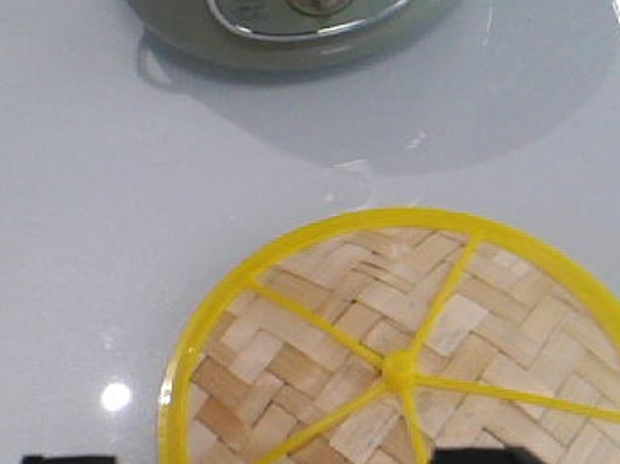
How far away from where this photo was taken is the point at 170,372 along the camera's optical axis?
0.409 metres

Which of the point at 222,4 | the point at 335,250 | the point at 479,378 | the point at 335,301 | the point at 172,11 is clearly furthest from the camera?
the point at 172,11

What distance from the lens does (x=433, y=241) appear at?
0.436 meters

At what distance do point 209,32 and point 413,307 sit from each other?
0.215 metres

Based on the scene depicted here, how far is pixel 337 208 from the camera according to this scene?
19.19 inches

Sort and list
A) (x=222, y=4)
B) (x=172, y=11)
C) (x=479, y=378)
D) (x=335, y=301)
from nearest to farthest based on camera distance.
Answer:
(x=479, y=378), (x=335, y=301), (x=222, y=4), (x=172, y=11)

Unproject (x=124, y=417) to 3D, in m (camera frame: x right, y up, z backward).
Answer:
(-0.090, -0.090, -0.417)

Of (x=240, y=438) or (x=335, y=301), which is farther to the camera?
(x=335, y=301)

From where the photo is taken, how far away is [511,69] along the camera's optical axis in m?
0.542

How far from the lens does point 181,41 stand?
0.535 metres

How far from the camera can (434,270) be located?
1.377ft

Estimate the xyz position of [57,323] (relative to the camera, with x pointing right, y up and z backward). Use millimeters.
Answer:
(-134, -48, -454)

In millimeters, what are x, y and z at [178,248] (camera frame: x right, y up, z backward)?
(-73, -9, -479)

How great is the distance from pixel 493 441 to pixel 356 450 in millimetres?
55

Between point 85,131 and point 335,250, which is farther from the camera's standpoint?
point 85,131

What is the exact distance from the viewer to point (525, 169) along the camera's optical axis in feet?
1.615

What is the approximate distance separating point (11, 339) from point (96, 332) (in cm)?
4.6

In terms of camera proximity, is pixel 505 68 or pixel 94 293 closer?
pixel 94 293

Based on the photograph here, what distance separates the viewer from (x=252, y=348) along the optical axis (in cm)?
40.3

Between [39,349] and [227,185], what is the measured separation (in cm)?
14.2

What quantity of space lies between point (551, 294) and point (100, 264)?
237mm

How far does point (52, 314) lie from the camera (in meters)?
0.459

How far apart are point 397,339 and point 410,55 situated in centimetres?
23.4
